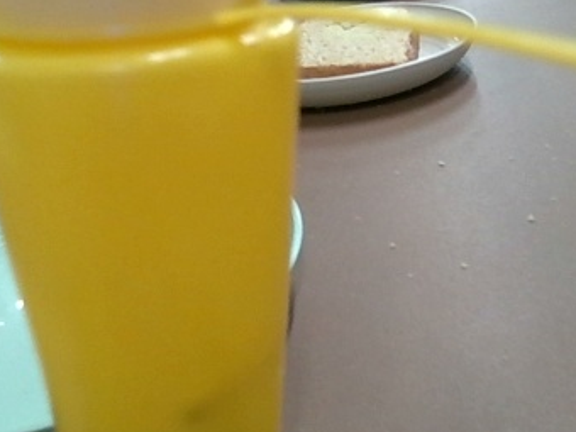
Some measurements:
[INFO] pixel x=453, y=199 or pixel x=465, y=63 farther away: Pixel x=465, y=63.
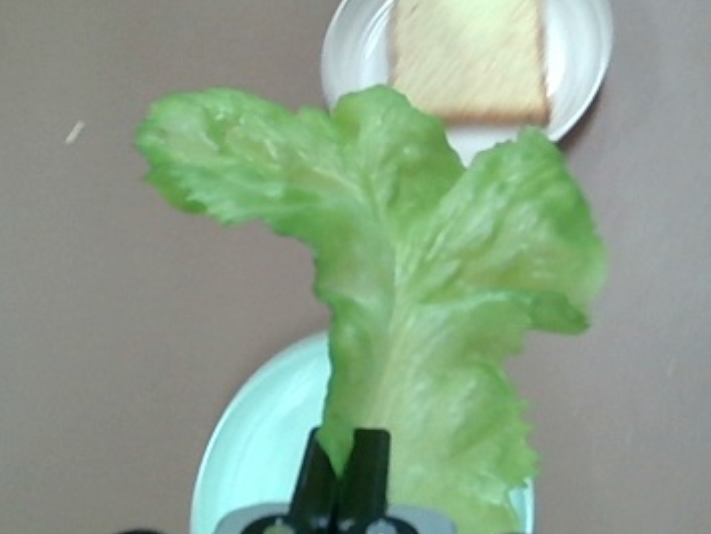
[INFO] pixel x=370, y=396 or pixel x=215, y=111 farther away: Pixel x=215, y=111.
